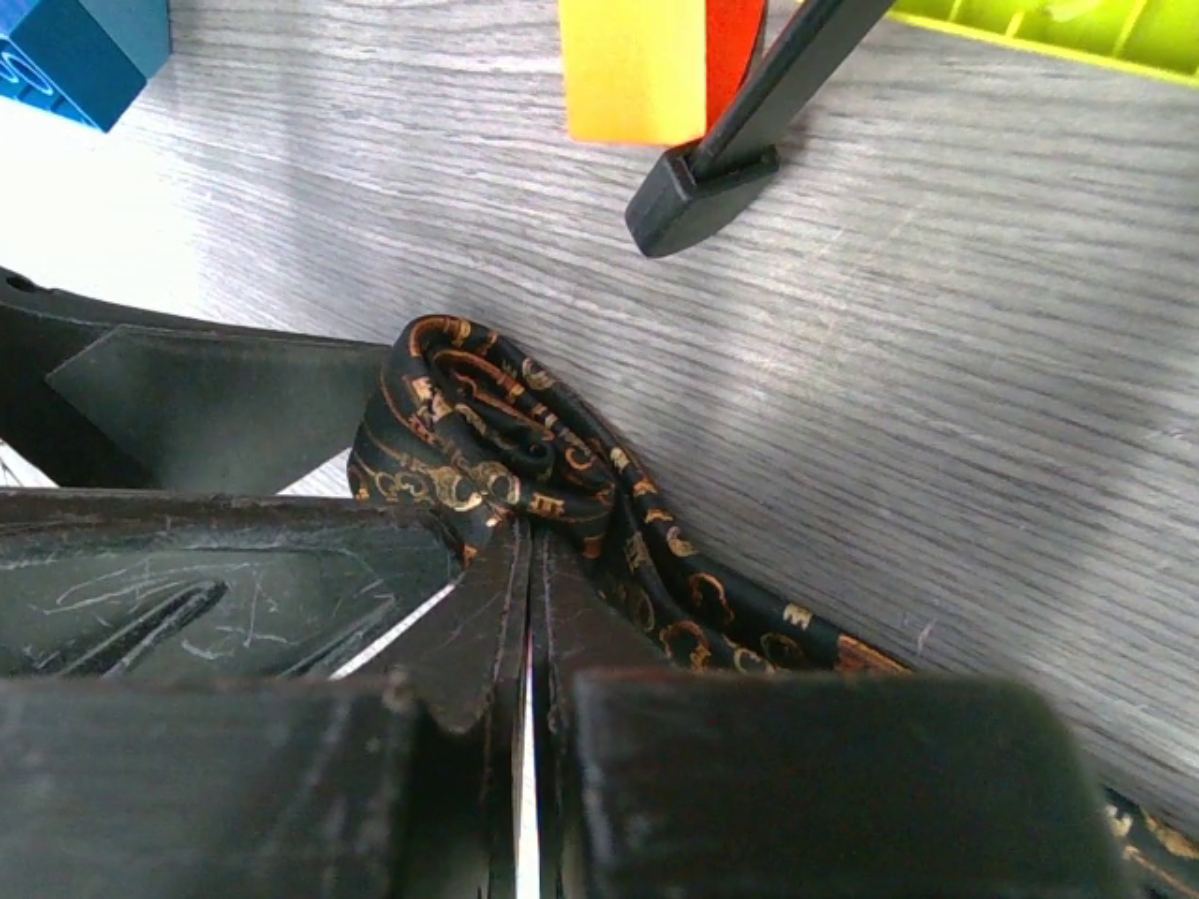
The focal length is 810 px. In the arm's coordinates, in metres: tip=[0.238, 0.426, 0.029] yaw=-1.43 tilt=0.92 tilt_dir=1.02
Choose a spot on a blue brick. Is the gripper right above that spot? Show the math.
Blue brick: pixel (47, 47)
Where the gripper would land: (529, 543)
Gap right in the image ≈ -0.141 m
Gap up in the image ≈ 0.092 m
Image right, in the arm's axes = (cos(yaw), sin(yaw)) = (cos(-1.43), sin(-1.43)) = (0.140, -0.990)
Image up, in the arm's axes = (-sin(yaw), cos(yaw)) = (0.990, 0.140)
Move = gap right × image right + gap up × image up = -0.141 × (0.140, -0.990) + 0.092 × (0.990, 0.140) = (0.071, 0.152) m
New position = tip + move = (0.238, 0.426) + (0.071, 0.152) = (0.309, 0.578) m
Length of the move = √(0.071² + 0.152²) = 0.168 m
Lined up (within 0.02 m)? 0.168 ≥ 0.02, so no
